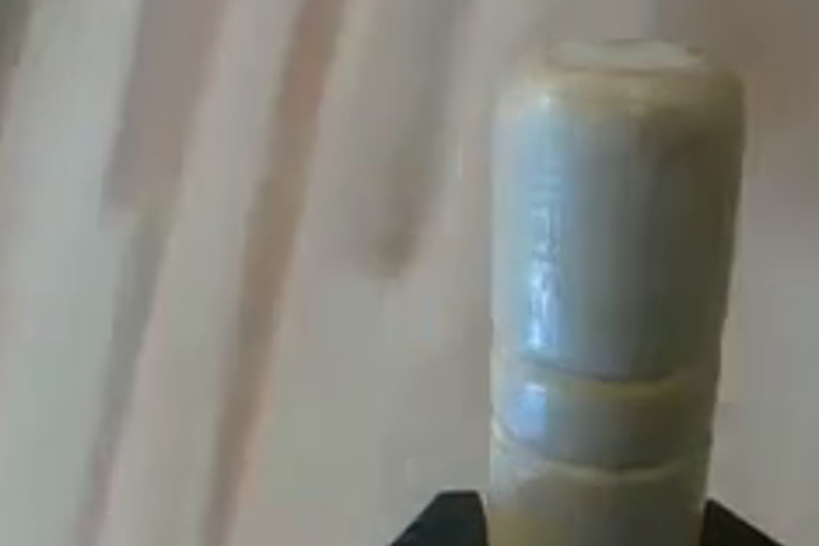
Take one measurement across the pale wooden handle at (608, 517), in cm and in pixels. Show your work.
Real size ≈ 1.8 cm
Endpoints: (483, 510), (703, 523)
Size in the image = √((703 − 483)² + (523 − 510)²) = 220 px
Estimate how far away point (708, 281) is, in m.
0.083
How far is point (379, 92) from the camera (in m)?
0.360
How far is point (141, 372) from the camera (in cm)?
36.8
